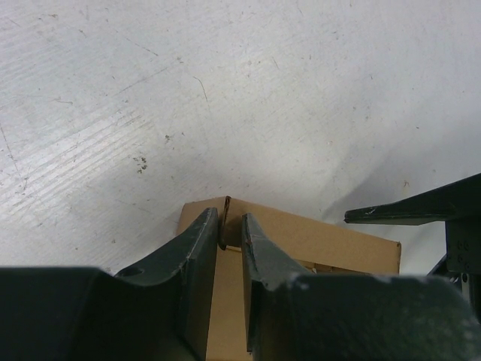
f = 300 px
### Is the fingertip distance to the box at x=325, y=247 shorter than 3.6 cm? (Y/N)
N

